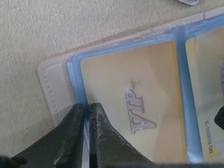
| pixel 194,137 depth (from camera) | 0.184 metres |
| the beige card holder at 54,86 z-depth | 0.146 metres |
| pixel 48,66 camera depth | 0.141 metres |
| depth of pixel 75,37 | 0.142 metres |
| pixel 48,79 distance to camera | 0.144 metres |
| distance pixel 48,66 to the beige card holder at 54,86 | 0.011 metres |
